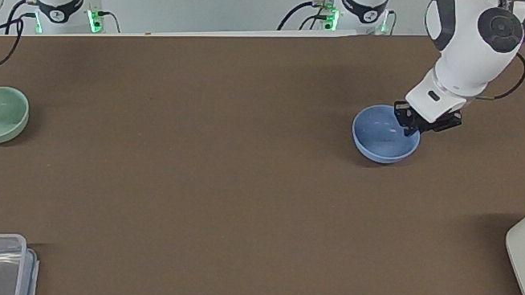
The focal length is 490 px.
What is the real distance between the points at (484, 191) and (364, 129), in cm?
26.6
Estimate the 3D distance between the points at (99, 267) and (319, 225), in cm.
42.4
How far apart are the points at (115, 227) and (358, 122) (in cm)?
55.3
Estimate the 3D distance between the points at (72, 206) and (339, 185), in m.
0.536
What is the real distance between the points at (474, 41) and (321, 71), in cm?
47.6
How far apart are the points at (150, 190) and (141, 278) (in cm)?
18.0
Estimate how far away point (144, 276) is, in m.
0.889
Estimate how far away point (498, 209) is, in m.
0.982
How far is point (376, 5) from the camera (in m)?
1.286
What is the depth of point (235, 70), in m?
1.184
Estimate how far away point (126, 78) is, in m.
1.164
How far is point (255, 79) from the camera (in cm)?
117.1
